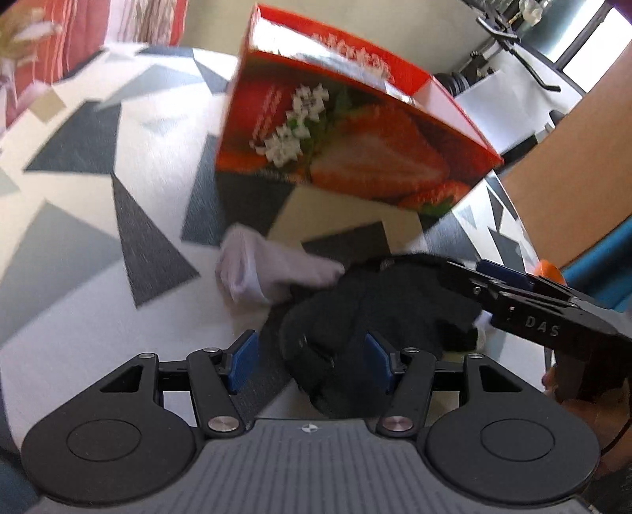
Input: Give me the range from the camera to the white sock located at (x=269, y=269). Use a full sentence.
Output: The image puts the white sock located at (x=269, y=269) at a depth of 21 cm.
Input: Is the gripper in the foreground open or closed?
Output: The gripper in the foreground is open.
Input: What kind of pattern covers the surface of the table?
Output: The surface is covered with a geometric pattern of angular shapes in grey, white and beige.
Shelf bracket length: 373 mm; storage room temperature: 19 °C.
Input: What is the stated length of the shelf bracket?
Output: The stated length of the shelf bracket is 373 mm.
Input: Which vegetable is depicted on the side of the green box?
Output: The box is in fact red, and its side shows strawberries rather than a vegetable.
